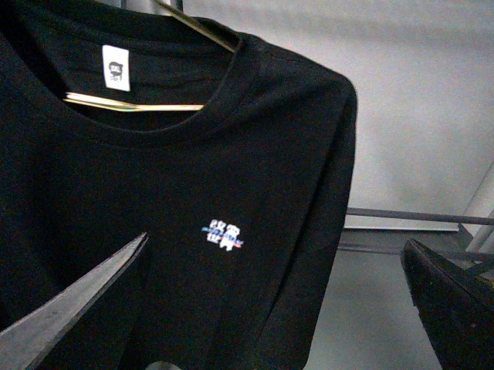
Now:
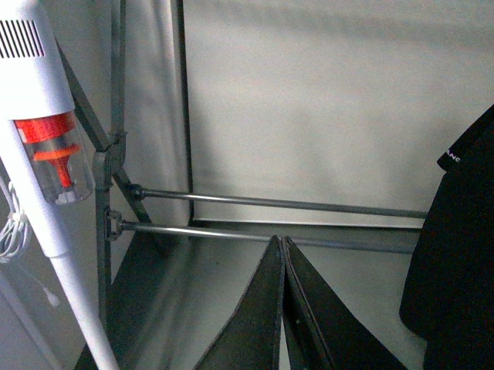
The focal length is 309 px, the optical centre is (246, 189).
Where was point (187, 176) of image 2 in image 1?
hidden
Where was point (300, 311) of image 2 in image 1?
on the gripper
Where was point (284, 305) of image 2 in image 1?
on the gripper
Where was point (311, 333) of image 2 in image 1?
on the gripper
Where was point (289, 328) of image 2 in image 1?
on the gripper
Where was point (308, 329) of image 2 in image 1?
on the gripper
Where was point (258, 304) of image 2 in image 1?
on the gripper
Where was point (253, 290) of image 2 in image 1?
on the gripper
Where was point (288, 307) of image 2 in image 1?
on the gripper
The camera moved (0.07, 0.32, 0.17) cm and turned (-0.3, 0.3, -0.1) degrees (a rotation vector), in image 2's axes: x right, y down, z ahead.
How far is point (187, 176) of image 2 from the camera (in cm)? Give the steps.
Match in image 1: hidden, so can't triangulate
Depth ≈ 145.3 cm
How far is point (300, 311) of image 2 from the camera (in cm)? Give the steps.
Match in image 1: it moves with the camera, so can't triangulate
Depth ≈ 7.4 cm
